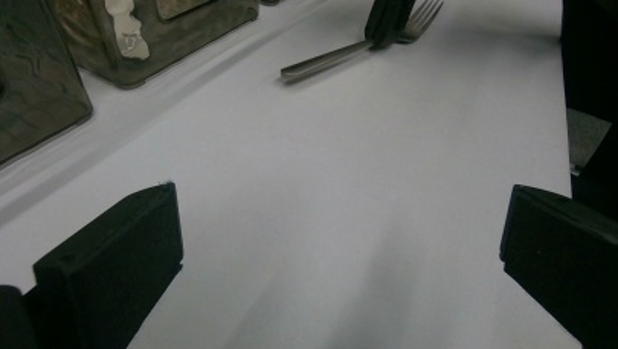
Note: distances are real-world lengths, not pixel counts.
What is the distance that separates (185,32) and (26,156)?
0.397 ft

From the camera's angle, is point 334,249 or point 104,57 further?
point 104,57

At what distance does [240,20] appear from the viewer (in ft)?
0.901

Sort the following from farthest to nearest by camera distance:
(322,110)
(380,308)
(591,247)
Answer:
(322,110), (380,308), (591,247)

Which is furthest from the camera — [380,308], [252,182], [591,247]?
[252,182]

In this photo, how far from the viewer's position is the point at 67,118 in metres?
0.177

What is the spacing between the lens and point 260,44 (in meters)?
0.269

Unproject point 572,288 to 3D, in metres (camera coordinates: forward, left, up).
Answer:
(0.066, -0.054, -0.023)

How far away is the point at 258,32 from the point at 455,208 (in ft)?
0.696

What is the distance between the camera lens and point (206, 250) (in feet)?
0.485

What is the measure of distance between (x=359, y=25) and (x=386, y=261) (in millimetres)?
246

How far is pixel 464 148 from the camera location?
0.712 ft

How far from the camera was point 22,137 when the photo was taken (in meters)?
0.161

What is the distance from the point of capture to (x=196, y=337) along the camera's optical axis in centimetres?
12.5

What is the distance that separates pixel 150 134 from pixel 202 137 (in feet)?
0.095

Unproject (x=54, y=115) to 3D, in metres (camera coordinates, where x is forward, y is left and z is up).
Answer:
(0.170, 0.131, 0.031)

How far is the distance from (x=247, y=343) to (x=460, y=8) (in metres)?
0.413

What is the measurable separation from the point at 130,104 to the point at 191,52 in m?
0.065

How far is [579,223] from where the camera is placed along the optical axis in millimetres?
65

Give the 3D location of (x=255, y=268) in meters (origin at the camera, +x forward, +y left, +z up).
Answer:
(0.145, 0.023, -0.041)

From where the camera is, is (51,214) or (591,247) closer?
(591,247)

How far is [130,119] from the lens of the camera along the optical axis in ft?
0.640

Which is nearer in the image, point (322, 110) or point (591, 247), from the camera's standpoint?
point (591, 247)
